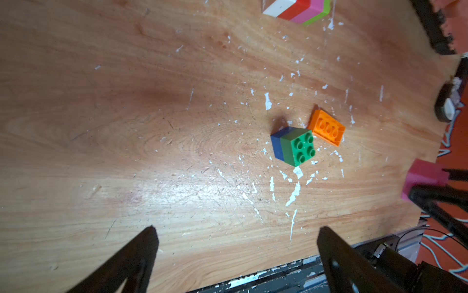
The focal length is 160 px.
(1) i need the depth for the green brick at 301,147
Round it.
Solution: Roughly 18 cm.
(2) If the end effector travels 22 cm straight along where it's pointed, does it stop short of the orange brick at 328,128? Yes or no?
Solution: no
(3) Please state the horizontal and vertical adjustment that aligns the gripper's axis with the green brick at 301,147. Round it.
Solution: Correction is 7 cm to the right and 0 cm up.
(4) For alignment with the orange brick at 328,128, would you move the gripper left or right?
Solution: Hmm, right.
